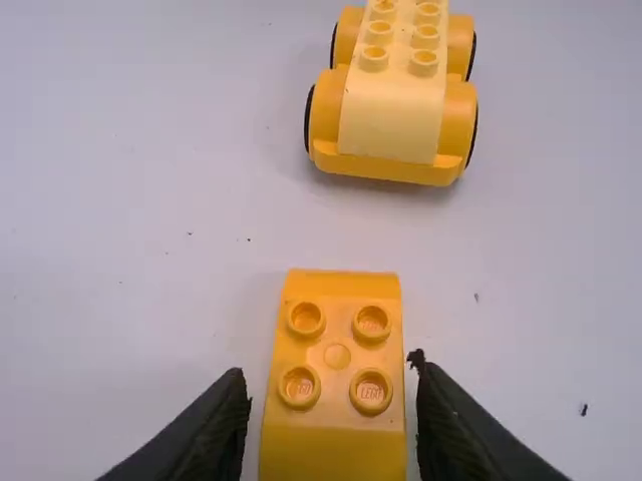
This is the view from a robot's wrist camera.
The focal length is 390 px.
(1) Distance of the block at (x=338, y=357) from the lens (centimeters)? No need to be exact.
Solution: 9 centimeters
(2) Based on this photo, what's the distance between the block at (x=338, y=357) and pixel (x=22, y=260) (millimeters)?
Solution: 122 millimeters
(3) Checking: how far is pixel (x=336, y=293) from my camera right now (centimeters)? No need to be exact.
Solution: 10 centimeters
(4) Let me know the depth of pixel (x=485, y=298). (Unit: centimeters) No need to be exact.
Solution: 12 centimeters
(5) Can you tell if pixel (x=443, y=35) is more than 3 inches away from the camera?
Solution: Yes
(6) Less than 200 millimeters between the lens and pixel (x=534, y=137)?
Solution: Yes
